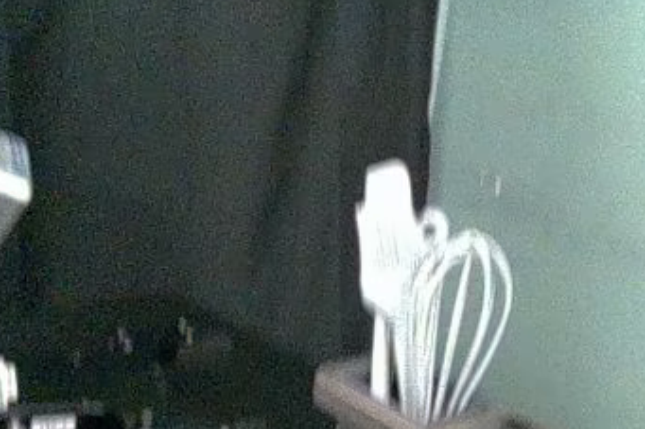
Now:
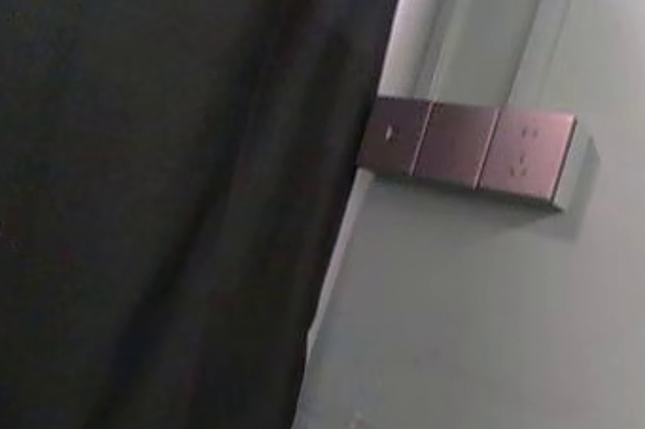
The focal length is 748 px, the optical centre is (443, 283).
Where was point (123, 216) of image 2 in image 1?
[253, 23]
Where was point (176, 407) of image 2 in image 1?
[329, 188]
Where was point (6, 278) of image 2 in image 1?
[174, 97]
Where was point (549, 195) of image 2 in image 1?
out of view
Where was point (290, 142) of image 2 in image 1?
out of view
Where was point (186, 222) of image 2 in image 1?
[304, 19]
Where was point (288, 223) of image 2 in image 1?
[392, 4]
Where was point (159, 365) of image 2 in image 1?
[308, 154]
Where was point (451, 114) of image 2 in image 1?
out of view
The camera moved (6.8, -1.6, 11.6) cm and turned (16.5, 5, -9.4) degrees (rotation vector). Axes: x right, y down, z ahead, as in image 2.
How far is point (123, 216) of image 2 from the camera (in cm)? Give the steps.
Same point in image 1: (253, 23)
Lens distortion: small
Without the rotation = (253, 23) rotated by (-16.5, -5, 9.4) degrees = (222, 213)
Disparity in x = 222 - 123 = 99 px
Pixels from centre = 222 - 443 = -221 px
Depth = (focal length * move right - pixels from centre * move ahead) / disparity = (748 * 6.8 - (-221) * 11.6) / 99 = (5086.4 - (-2563.6)) / 99 = 7650 / 99 = 77.3 cm
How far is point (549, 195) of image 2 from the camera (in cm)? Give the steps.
Same point in image 1: out of view, so can't triangulate
Depth ≈ 70.8 cm
